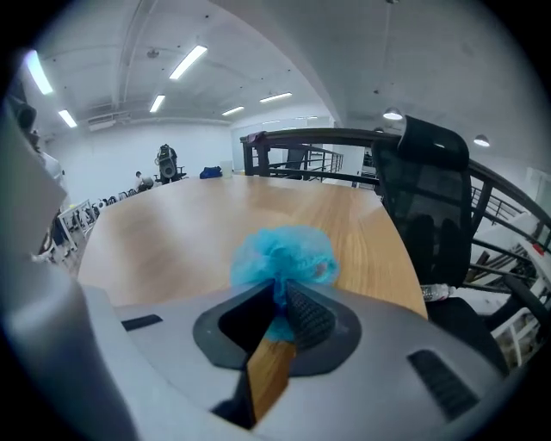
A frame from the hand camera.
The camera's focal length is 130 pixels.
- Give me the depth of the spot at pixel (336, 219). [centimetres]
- From the viewpoint of this photo, the spot at pixel (336, 219) is 27.3 cm away.
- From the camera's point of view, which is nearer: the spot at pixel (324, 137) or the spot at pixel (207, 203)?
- Of the two, the spot at pixel (324, 137) and the spot at pixel (207, 203), the one nearest the camera is the spot at pixel (207, 203).
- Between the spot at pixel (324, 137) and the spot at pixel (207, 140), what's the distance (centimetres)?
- As the crow flies, the spot at pixel (324, 137) to the spot at pixel (207, 140) is 699.4 cm.
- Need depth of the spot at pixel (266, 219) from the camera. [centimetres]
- The distance between the camera and the spot at pixel (266, 219) comes out to 27.8 cm.
